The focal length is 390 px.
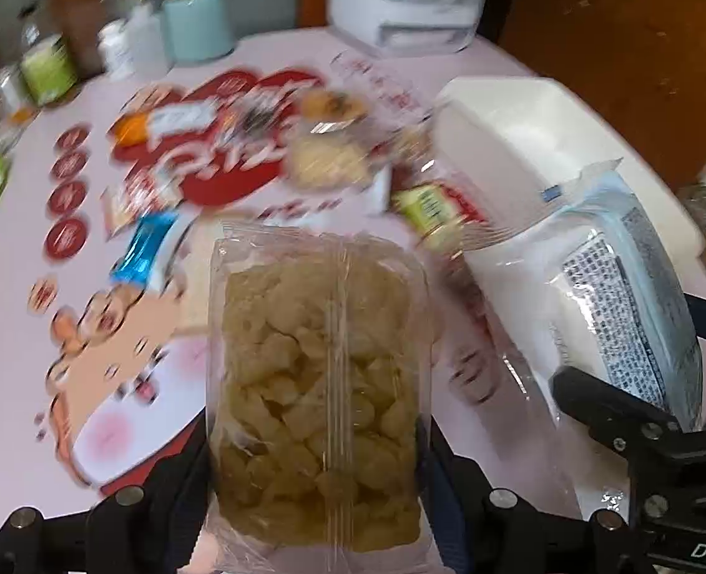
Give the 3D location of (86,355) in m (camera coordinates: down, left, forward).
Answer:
(0.051, 0.212, 0.249)

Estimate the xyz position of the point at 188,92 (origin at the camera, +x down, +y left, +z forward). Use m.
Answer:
(-0.285, 0.224, 0.462)

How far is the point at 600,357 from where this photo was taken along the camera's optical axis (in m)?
0.115

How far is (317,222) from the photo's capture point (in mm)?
349

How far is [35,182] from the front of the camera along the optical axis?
347 millimetres

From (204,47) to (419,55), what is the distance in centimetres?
37.2

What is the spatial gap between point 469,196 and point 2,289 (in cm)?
50.3

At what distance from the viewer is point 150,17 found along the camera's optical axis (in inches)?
16.10

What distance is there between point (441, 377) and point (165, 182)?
1.018 feet

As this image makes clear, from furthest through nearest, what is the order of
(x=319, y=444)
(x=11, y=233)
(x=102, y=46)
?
(x=102, y=46), (x=11, y=233), (x=319, y=444)

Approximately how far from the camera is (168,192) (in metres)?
0.333

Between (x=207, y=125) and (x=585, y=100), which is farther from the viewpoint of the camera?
(x=585, y=100)

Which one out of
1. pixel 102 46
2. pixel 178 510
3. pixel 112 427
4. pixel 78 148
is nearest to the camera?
pixel 178 510

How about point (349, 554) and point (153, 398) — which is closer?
point (349, 554)

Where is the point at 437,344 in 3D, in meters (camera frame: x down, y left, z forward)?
(0.045, -0.068, 0.299)

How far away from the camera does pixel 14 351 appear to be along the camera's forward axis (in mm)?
237

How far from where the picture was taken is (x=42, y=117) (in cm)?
42.8

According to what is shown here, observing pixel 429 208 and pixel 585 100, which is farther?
pixel 585 100

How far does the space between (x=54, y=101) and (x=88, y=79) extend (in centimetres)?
10.3

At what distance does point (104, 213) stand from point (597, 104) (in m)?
2.176

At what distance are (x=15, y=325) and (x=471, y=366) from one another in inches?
15.99

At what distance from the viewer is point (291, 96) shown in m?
0.470

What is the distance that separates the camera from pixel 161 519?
6.1 cm
